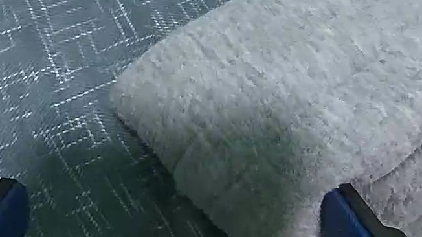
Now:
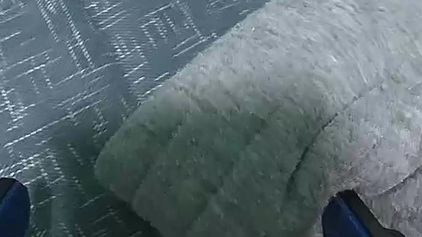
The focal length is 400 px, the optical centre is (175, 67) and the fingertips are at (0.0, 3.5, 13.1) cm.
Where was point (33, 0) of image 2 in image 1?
out of view
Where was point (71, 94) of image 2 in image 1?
[116, 61]
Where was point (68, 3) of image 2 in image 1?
out of view
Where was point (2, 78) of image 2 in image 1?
[49, 41]
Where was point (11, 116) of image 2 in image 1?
[57, 78]
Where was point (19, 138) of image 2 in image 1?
[66, 99]
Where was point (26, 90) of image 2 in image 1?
[72, 54]
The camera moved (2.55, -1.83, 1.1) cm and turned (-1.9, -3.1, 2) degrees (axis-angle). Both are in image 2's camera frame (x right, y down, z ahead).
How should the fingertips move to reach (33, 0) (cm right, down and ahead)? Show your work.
In image 1: out of view, so can't triangulate
Depth by eye ≈ 16.9 cm
Right of the camera ≈ -6.3 cm
Down from the camera ≈ -3.0 cm
Offset = (right, down, depth) − fingertips = (-6.3, -3.0, 16.9) − (0.0, 3.5, 13.1) = (-6.3, -6.5, 3.8) cm
Between the fingers? no
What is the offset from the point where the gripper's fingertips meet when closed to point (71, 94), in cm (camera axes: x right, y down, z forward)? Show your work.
In image 1: (116, 61)
Lens distortion: small
Without the rotation = (116, 61) rotated by (1.9, 3.1, -2) degrees = (138, 49)
Parallax in x = 138 − 71 = 67 px
Pixels from centre = 138 − 175 = -37 px
Depth = (focal length × move right − pixels from centre × move ahead) ÷ parallax = (400 × 2.55 − (-37) × 1.1) ÷ 67 = (1020 − (-40.7)) ÷ 67 = 1060.7 ÷ 67 = 15.8 cm
Right of the camera = (x − centre x) × depth ÷ focal length = (71 − 175) × 15.8 ÷ 400 = -4.1 cm
Down from the camera = (y − centre y) × depth ÷ focal length = (94 − 67) × 15.8 ÷ 400 = 1.1 cm
Offset = (right, down, depth) − fingertips = (-4.1, 1.1, 15.8) − (0.0, 3.5, 13.1) = (-4.1, -2.4, 2.7) cm
Between the fingers? no
